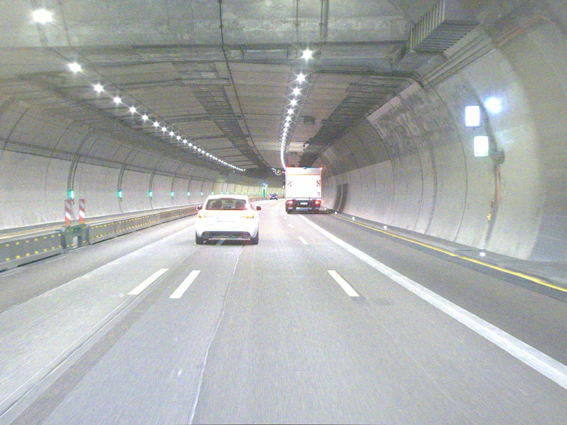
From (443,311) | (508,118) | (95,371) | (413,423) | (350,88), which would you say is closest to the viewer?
(413,423)

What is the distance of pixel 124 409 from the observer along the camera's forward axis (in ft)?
28.0

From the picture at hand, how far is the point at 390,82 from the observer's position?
39.2 m

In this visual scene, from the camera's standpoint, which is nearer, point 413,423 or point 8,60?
point 413,423

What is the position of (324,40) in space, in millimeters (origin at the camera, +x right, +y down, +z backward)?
(1058, -4365, -30975)

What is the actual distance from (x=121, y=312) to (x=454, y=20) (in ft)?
41.8

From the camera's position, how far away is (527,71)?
25396 millimetres

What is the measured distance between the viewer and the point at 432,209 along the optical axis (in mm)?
44990

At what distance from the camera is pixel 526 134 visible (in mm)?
27944

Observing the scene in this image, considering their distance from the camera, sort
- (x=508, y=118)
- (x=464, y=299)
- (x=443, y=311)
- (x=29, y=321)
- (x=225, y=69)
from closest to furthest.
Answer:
1. (x=29, y=321)
2. (x=443, y=311)
3. (x=464, y=299)
4. (x=508, y=118)
5. (x=225, y=69)

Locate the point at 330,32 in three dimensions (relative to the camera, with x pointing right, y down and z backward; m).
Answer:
(1.18, -4.54, -30.78)

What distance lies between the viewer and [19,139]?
4516 centimetres

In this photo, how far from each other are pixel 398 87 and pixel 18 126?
45.7 ft

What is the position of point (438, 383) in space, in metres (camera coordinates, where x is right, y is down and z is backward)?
(1.26, 1.38, -9.90)

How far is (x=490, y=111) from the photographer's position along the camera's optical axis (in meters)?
30.5

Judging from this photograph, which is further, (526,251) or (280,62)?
(280,62)

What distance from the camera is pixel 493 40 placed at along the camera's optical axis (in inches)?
1031

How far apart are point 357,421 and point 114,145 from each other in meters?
61.9

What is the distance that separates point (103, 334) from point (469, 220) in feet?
78.3

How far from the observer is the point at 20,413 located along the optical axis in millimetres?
8343

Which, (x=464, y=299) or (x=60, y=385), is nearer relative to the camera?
(x=60, y=385)

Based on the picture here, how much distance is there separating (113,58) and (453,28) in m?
11.3

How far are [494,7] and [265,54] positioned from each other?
36.5ft
